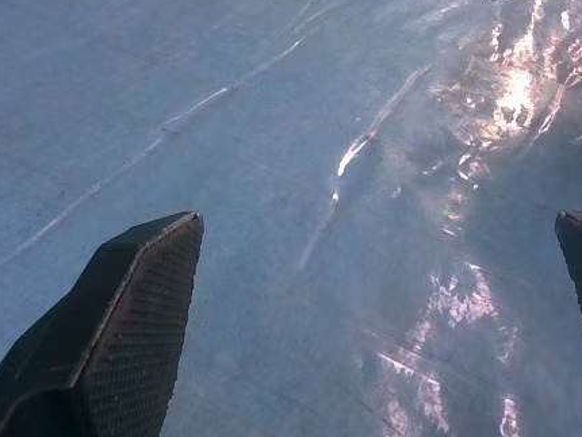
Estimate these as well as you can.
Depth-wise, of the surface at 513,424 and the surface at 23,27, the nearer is the surface at 513,424.
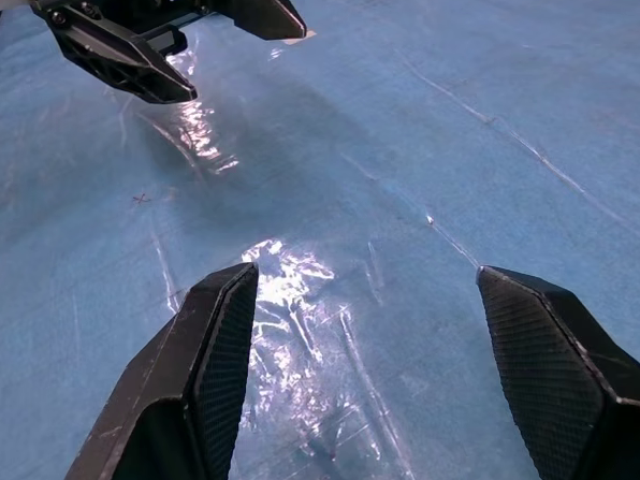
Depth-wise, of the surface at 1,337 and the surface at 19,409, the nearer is the surface at 19,409.
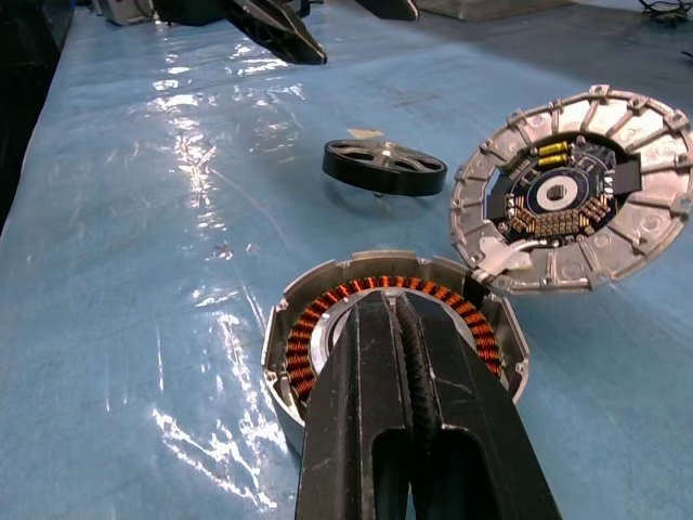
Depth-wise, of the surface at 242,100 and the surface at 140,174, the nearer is the surface at 140,174.
